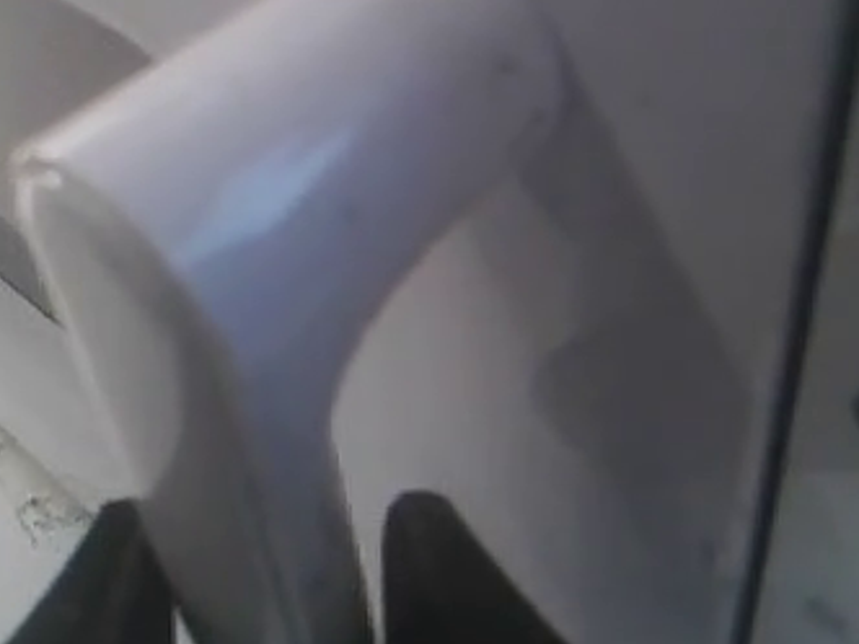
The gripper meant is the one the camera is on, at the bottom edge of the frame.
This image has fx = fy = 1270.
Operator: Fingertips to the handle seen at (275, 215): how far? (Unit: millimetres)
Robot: 53
